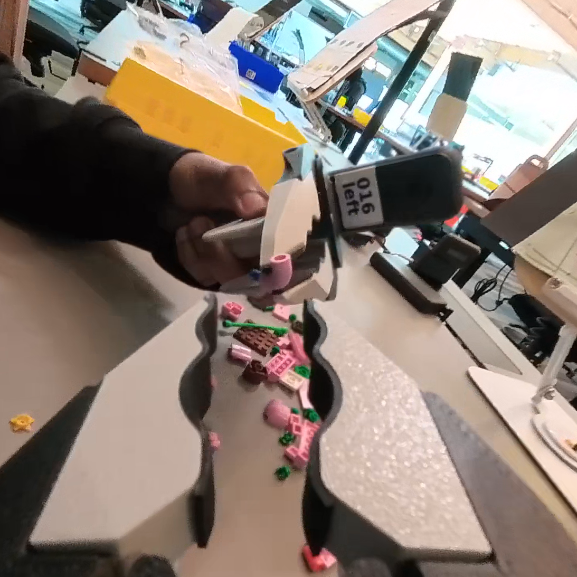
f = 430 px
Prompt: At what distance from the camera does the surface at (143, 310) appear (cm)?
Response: About 31.4 centimeters.

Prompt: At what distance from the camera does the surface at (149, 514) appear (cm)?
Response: About 6.2 centimeters.

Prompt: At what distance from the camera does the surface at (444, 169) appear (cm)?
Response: About 27.9 centimeters.

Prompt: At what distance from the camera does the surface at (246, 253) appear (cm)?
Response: About 25.9 centimeters.

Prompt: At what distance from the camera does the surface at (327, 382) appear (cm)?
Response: About 9.9 centimeters.

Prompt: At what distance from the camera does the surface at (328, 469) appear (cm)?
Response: About 7.2 centimeters.

